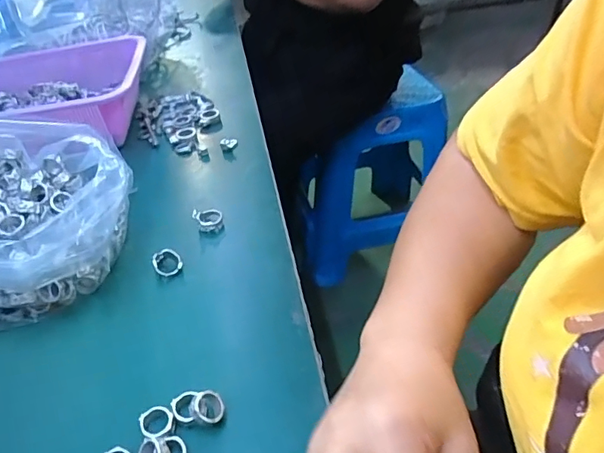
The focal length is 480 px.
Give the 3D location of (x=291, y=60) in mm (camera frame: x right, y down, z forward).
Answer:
(-31, -343, 1034)

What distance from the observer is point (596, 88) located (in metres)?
0.238

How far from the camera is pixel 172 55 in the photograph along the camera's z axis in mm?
806

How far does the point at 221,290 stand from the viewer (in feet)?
1.282

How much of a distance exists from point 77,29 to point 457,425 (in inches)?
27.69

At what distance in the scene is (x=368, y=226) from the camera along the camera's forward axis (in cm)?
124.0

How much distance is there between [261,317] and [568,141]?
0.719 ft

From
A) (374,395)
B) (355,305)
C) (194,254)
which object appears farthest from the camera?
(355,305)

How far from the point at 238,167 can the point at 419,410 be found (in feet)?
1.214

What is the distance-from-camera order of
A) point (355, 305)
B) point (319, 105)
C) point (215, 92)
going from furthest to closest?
1. point (355, 305)
2. point (319, 105)
3. point (215, 92)

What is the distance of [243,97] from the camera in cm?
64.1

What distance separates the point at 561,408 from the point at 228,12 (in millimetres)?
935

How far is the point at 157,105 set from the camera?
65.5 cm

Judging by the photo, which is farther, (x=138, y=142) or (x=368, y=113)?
(x=368, y=113)

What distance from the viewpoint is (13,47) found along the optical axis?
661mm

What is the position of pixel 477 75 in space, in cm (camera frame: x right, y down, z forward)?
(66.5, -58.5, 208.2)

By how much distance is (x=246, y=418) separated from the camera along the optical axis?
29.7 centimetres

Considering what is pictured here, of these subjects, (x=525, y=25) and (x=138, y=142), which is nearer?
(x=138, y=142)

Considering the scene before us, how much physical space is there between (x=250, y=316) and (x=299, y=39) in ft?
2.613

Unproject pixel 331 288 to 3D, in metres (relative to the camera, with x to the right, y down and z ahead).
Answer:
(0.074, 0.173, 1.323)

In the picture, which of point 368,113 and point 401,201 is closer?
point 368,113

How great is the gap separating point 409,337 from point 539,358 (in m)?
0.069

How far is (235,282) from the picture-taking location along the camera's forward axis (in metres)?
0.397
